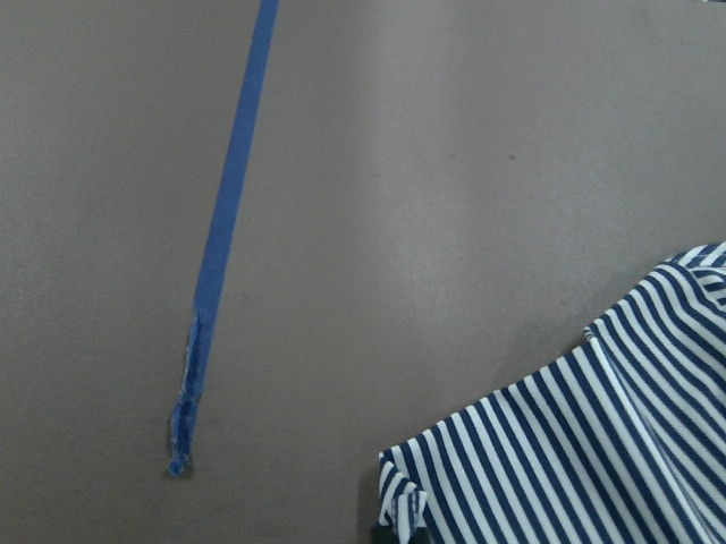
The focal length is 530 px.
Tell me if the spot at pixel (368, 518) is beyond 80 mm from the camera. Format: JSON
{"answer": true}
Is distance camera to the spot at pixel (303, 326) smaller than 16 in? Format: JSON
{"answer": true}
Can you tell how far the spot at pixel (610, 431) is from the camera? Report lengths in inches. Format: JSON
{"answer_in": 6.8}
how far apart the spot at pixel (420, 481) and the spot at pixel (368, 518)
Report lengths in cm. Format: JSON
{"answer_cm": 2.0}
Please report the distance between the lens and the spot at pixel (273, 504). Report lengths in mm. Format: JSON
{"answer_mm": 170}
